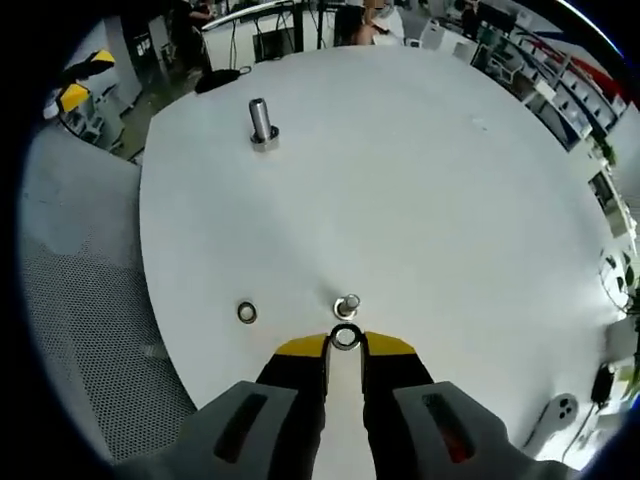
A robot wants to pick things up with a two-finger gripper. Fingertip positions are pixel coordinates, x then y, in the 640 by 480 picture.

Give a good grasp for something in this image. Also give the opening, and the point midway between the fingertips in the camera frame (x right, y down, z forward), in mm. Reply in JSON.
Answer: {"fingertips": [[239, 136], [282, 111]], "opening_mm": 61, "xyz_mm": [-84, -134, 203]}

